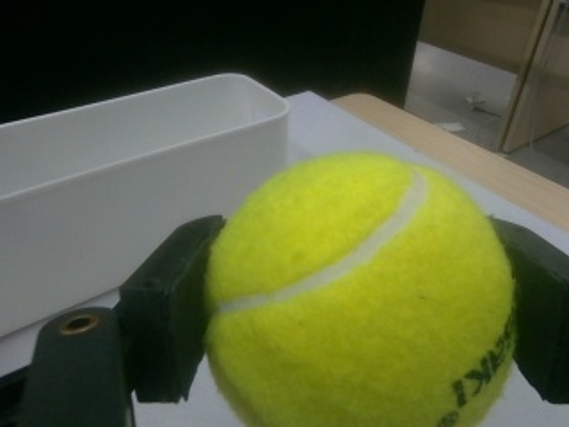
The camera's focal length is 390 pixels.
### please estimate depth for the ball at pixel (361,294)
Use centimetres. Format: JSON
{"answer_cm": 6.2}

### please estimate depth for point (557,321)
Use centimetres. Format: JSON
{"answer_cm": 6.6}

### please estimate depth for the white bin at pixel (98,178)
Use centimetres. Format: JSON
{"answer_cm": 22.5}

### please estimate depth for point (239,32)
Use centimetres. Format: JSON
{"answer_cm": 114.5}

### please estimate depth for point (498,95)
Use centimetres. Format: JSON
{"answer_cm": 213.6}

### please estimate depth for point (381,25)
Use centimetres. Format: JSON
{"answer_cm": 127.4}

